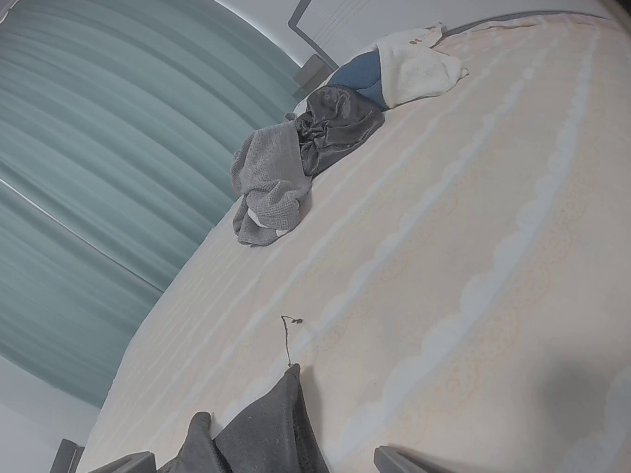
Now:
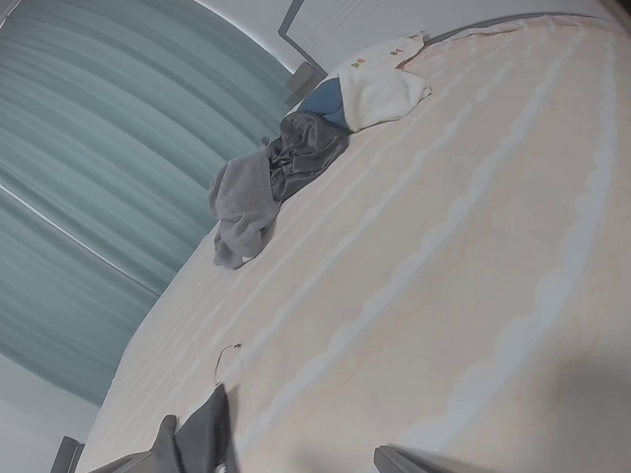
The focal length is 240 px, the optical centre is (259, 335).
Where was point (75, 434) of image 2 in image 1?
[74, 437]
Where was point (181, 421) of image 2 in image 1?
[220, 420]
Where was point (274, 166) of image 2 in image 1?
[303, 139]
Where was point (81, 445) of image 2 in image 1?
[80, 447]
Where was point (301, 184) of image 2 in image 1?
[337, 157]
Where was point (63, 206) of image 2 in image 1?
[63, 200]
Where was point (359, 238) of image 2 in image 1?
[450, 190]
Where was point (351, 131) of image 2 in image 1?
[387, 107]
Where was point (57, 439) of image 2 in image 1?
[55, 441]
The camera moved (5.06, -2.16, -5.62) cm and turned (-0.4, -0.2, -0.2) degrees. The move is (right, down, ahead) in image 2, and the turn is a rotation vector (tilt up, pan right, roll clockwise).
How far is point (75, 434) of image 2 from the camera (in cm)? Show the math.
Match in image 1: (74, 437)
Lens distortion: too large to triangulate
Depth ≈ 191.4 cm
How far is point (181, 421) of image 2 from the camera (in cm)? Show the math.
Match in image 1: (220, 420)
Lens distortion: small
With the camera's turn undone = (220, 420) rotated by (0.4, 0.2, 0.2) degrees = (221, 418)
Parallax in x = 221 - 181 = 40 px
Pixels from centre = 221 - 259 = -38 px
Depth = (focal length · move right - pixels from centre · move ahead) / parallax = (240 · 5.06 - (-38) · (-5.62)) / 40 = (1214.4 - 213.56) / 40 = 1000.84 / 40 = 25.0 cm
